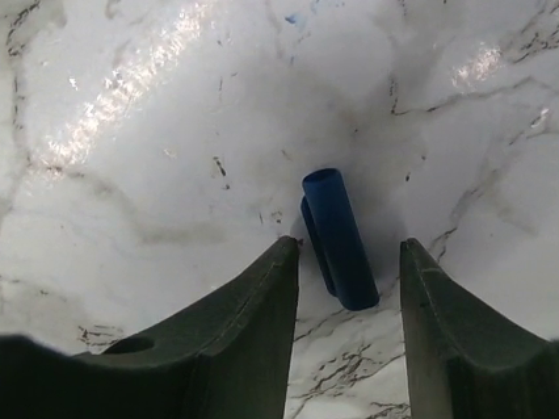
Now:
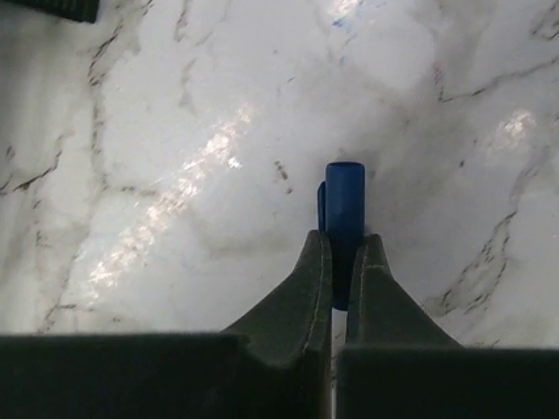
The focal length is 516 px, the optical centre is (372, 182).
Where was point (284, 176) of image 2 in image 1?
[222, 172]
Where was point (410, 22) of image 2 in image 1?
[369, 27]
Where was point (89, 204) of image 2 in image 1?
[12, 179]
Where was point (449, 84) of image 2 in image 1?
[404, 97]
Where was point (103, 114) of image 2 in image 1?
[24, 89]
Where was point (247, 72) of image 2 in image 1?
[187, 61]
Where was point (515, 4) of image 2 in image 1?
[484, 21]
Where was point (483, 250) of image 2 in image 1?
hidden
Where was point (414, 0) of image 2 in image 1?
[376, 3]
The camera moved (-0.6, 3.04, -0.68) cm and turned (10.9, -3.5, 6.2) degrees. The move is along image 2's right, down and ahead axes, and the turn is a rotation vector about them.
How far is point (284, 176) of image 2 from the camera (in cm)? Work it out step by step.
In image 1: (222, 172)
Lens distortion: small
Corrected for the turn = (222, 172) rotated by (-10.9, 3.5, -6.2) degrees = (259, 285)
Parallax in y = 285 - 176 = 109 px
Pixels from centre = 285 - 182 = 103 px
Depth = (focal length * move down - pixels from centre * move ahead) / parallax = (516 * 3.04 - 103 * (-0.68)) / 109 = (1568.64 - (-70.04)) / 109 = 1638.68 / 109 = 15.0 cm
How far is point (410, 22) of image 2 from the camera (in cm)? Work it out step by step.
In image 1: (369, 27)
Lens distortion: small
Corrected for the turn = (369, 27) rotated by (-10.9, 3.5, -6.2) degrees = (389, 129)
Parallax in y = 129 - 22 = 107 px
Pixels from centre = 129 - 182 = -53 px
Depth = (focal length * move down - pixels from centre * move ahead) / parallax = (516 * 3.04 - (-53) * (-0.68)) / 107 = (1568.64 - 36.04) / 107 = 1532.6 / 107 = 14.3 cm
